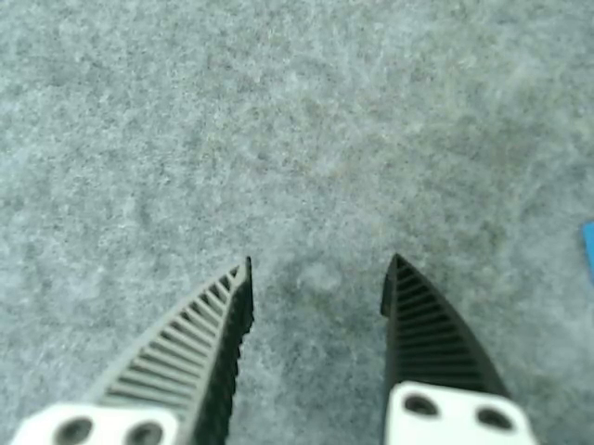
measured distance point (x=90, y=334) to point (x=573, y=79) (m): 0.171
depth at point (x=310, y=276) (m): 0.128
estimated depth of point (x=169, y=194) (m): 0.132
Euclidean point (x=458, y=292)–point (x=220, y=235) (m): 0.074
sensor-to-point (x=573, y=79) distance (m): 0.136
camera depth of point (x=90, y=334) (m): 0.126
